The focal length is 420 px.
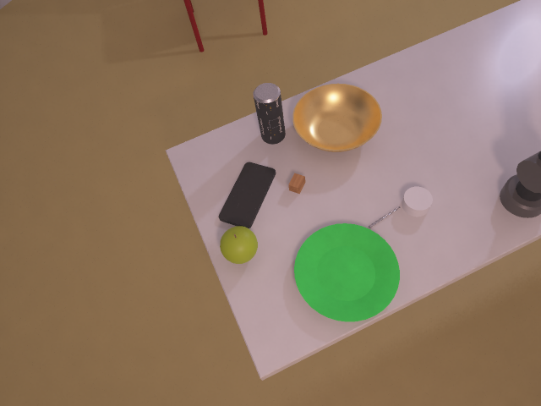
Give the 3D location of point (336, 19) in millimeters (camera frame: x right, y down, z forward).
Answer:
(384, -1065, 2436)

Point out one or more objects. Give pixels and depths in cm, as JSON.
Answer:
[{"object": "bowl", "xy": [337, 117], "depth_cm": 92.2}, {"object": "block", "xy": [297, 183], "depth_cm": 82.8}, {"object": "can", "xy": [270, 112], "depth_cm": 82.0}, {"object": "phone", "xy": [247, 194], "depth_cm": 84.2}]

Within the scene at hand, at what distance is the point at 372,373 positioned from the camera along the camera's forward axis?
146.7 cm

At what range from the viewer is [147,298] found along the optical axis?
5.573ft

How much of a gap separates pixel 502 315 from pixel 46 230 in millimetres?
1919

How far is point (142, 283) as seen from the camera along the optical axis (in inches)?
68.22

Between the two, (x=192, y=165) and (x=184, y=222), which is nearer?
(x=192, y=165)

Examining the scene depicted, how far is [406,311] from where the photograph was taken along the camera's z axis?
1.56 metres

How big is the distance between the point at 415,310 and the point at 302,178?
0.98 m

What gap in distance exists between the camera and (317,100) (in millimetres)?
923

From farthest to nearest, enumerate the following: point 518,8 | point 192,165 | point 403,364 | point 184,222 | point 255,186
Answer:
1. point 184,222
2. point 403,364
3. point 518,8
4. point 192,165
5. point 255,186

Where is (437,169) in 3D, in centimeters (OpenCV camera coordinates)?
(33.1, -6.6, 83.3)

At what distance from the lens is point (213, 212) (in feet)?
2.75

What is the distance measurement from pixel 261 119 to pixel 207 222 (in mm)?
231

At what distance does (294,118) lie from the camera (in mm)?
879

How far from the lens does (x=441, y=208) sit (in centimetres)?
78.9

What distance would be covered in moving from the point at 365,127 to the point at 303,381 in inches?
38.82

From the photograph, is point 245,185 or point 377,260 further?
point 245,185
